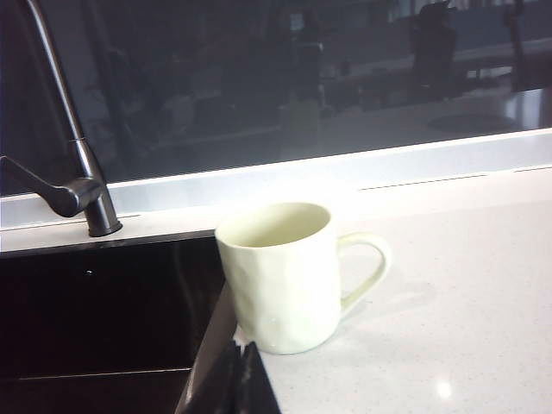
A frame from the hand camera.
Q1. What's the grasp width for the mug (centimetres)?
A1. 12 centimetres

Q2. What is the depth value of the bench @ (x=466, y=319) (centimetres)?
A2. 30 centimetres

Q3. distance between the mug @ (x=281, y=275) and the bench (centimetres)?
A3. 15 centimetres

